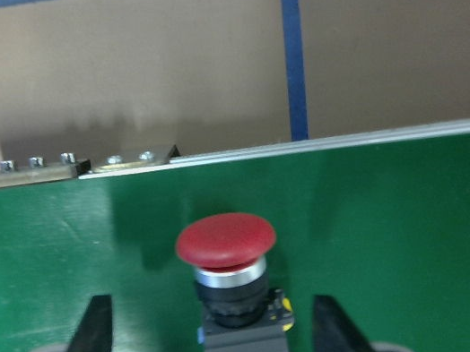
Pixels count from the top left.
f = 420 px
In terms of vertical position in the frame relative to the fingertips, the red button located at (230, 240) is further up.
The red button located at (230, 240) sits 3 centimetres from the gripper's fingertips.
